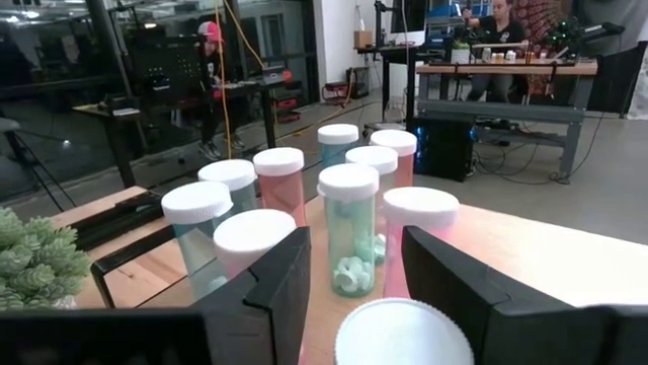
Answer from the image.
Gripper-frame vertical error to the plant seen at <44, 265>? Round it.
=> Down: 11 centimeters
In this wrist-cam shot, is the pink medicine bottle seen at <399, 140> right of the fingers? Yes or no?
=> Yes
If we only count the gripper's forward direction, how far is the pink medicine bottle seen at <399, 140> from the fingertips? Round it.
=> Around 9 centimeters
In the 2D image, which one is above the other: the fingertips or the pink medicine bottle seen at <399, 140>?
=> The pink medicine bottle seen at <399, 140>
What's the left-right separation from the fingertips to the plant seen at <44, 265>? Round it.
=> Left: 26 centimeters
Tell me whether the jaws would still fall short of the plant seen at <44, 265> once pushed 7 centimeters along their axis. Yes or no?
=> Yes
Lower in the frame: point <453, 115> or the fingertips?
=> The fingertips
